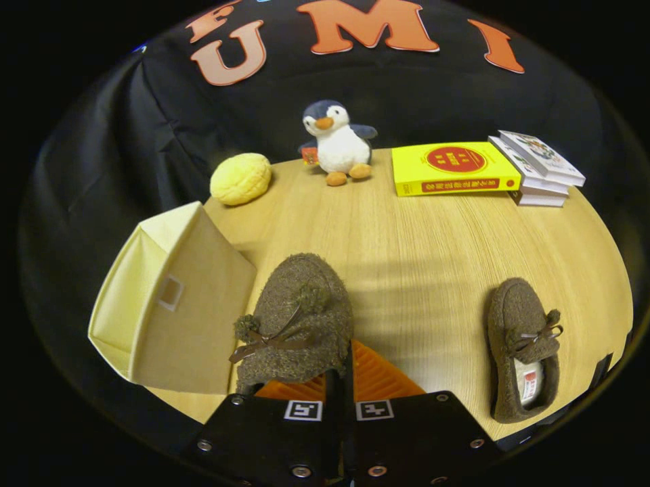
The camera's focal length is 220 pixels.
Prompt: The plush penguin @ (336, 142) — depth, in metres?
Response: 0.438 metres

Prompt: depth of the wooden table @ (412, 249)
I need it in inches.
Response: 12.9 inches

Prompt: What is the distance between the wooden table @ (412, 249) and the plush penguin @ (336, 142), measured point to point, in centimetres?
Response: 30.8 centimetres

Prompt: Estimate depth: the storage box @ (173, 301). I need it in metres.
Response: 0.197 metres

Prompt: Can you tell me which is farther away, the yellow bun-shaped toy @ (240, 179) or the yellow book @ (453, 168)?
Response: the yellow bun-shaped toy

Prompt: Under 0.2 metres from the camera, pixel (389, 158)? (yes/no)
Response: no

